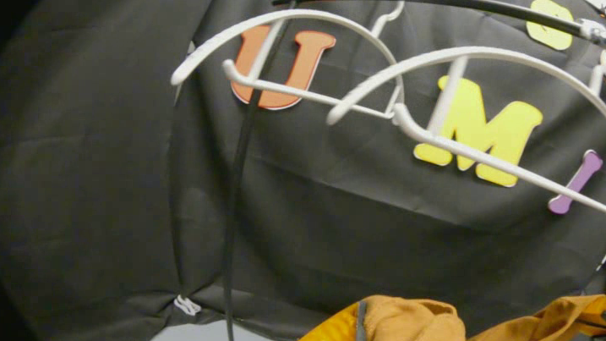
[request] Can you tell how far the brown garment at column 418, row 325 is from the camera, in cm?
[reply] about 9.0 cm
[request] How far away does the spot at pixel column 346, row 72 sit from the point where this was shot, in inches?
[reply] about 26.9 in
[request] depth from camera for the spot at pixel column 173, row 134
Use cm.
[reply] about 84.6 cm
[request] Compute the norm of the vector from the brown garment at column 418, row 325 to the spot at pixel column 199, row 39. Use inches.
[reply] about 38.4 in
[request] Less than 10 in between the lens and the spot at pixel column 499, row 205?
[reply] nope
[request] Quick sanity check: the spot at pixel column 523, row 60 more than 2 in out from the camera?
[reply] yep
